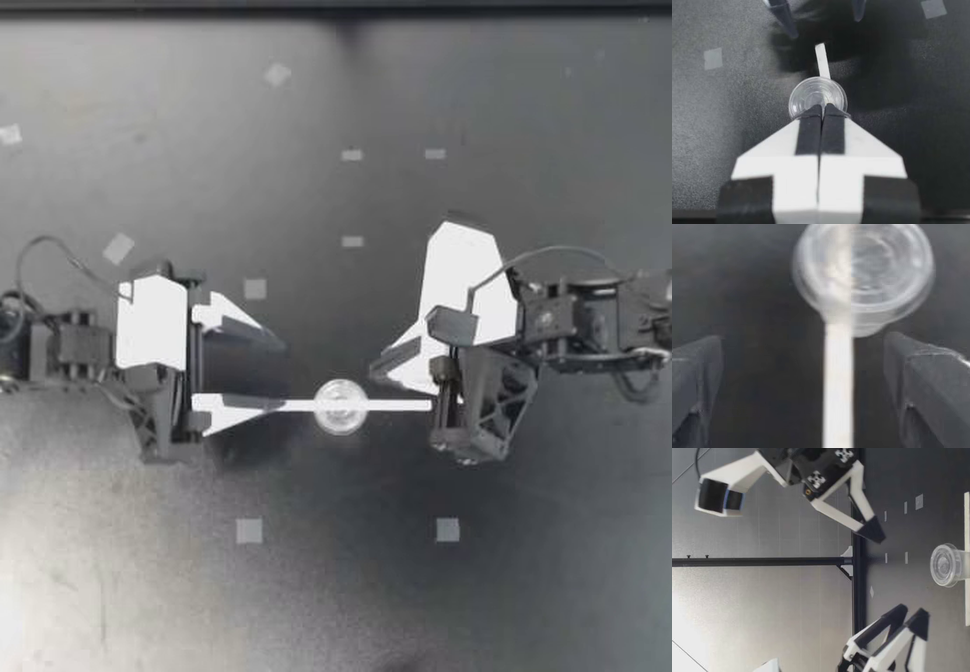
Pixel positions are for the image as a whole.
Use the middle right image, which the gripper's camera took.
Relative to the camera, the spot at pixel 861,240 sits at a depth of 8.7 inches.
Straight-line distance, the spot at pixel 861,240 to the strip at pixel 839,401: 2.3 inches.
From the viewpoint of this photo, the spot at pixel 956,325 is 9.1 inches away.
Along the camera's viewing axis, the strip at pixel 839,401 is 8.6 inches out.
